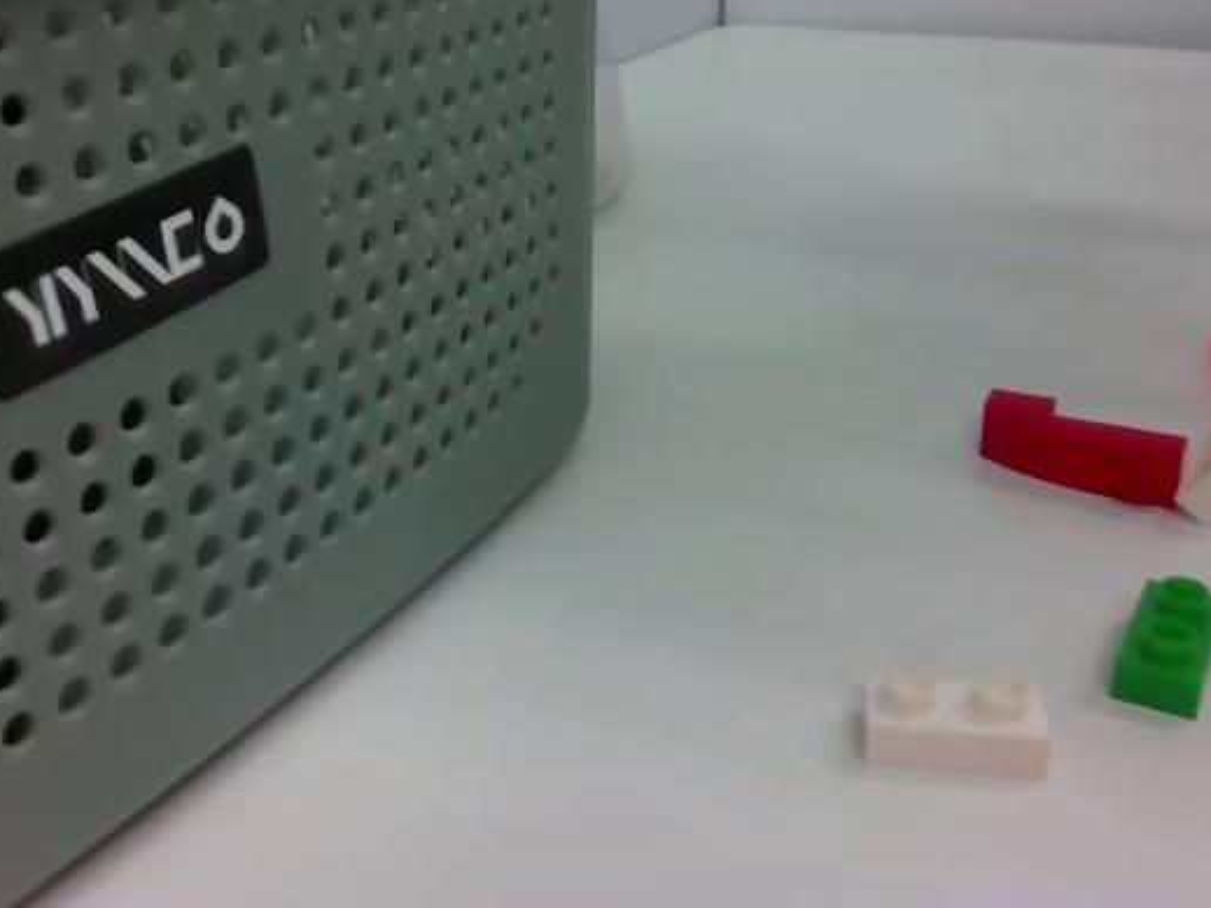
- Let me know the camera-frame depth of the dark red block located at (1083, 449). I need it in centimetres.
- roughly 34.9 cm
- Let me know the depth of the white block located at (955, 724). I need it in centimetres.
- roughly 25.9 cm
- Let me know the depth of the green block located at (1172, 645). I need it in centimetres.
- roughly 27.2 cm
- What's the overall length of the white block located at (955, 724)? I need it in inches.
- roughly 1.3 in
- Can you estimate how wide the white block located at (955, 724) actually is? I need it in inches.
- roughly 0.7 in
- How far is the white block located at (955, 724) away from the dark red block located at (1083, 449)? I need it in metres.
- roughly 0.118 m
